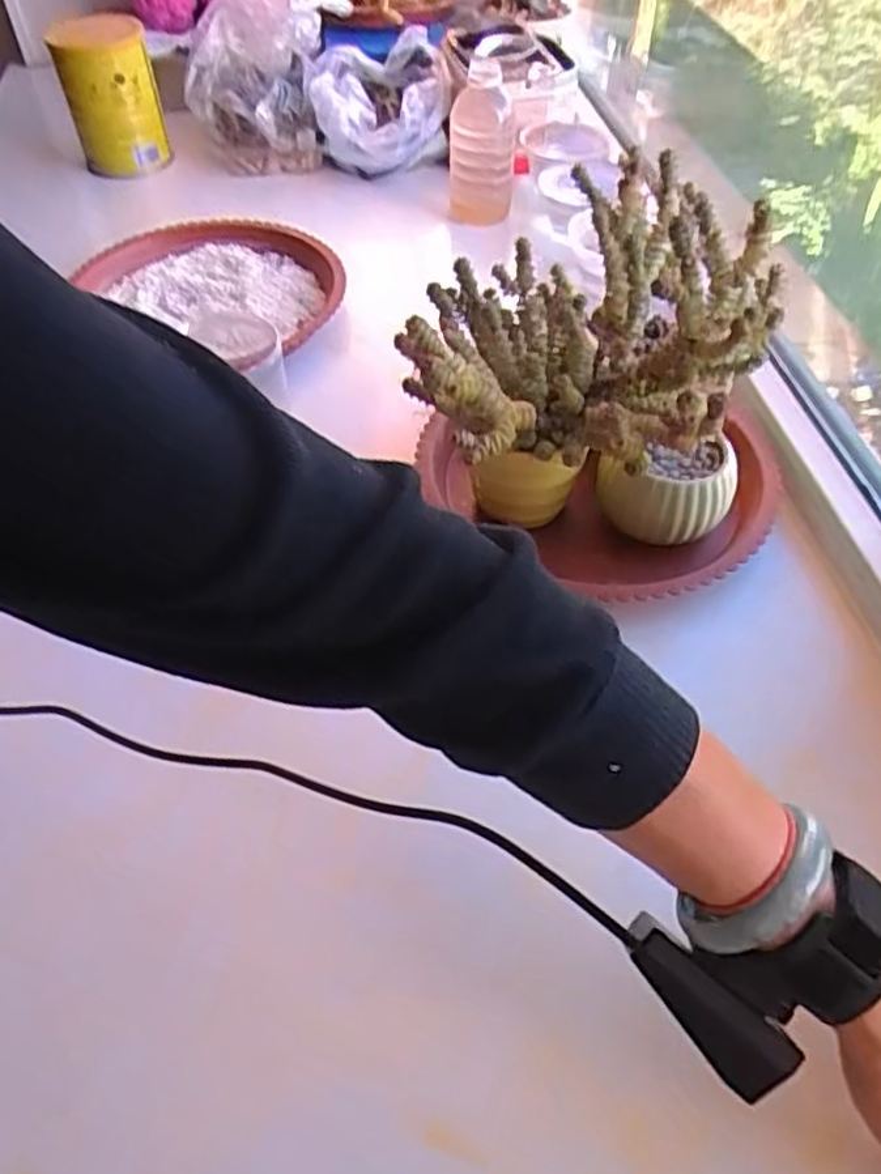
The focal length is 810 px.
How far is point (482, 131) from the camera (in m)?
0.786
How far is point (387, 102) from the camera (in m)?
0.885
